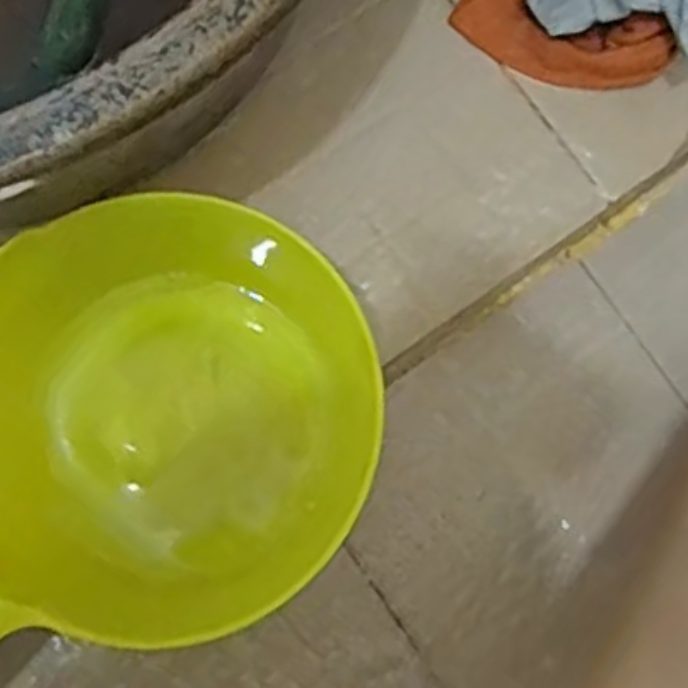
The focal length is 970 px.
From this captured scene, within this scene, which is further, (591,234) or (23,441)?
(591,234)

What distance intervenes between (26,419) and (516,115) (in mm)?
273

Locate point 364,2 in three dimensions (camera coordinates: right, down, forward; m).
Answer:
(0.010, -0.172, 0.479)

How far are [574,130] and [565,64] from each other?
33 millimetres

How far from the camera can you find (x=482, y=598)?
0.526 metres

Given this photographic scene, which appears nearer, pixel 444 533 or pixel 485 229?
pixel 485 229

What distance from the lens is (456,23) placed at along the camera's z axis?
47.5cm

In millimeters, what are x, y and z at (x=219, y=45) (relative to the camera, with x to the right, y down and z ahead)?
(-36, -87, 278)

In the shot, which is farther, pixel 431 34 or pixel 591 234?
pixel 591 234

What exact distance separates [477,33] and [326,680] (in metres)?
0.343

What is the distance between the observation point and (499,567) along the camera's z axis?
0.528 meters

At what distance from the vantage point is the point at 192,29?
0.907ft

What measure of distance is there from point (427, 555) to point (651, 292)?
7.64 inches

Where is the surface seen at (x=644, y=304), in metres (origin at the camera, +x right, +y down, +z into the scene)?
(0.170, -0.023, 0.549)

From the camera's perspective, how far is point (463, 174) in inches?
18.51

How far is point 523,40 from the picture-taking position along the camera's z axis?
0.471m

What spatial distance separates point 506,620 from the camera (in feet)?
1.716

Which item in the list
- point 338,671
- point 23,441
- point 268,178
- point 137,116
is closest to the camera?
point 137,116

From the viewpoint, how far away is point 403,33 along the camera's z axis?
1.564 ft

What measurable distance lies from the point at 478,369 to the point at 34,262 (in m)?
0.276

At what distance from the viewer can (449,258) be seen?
46.4 cm

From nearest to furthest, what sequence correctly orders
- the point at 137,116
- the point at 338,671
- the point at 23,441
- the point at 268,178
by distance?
the point at 137,116 < the point at 23,441 < the point at 268,178 < the point at 338,671

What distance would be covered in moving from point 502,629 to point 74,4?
0.386 metres
